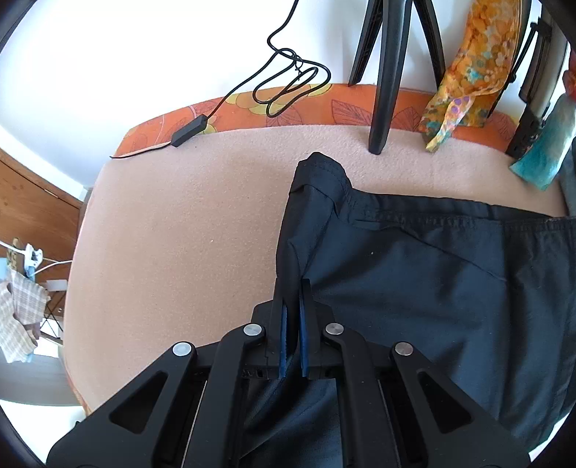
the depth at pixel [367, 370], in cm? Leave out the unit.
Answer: 6
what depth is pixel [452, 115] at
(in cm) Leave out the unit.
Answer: 15
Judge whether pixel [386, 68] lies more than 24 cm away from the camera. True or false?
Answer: False.
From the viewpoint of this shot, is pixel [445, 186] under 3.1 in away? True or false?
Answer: False.
